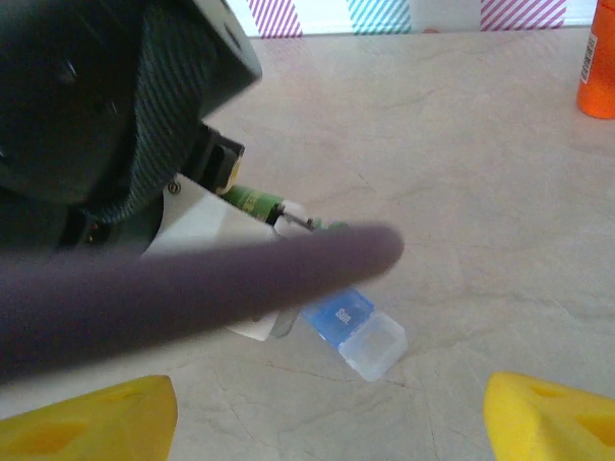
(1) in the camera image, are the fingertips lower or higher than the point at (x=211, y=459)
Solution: higher
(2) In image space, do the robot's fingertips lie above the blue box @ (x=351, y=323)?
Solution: no
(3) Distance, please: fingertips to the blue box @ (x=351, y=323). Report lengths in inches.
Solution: 7.0 in
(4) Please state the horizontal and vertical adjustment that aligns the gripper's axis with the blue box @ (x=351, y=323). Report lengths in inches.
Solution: right 0.7 in, then down 3.7 in
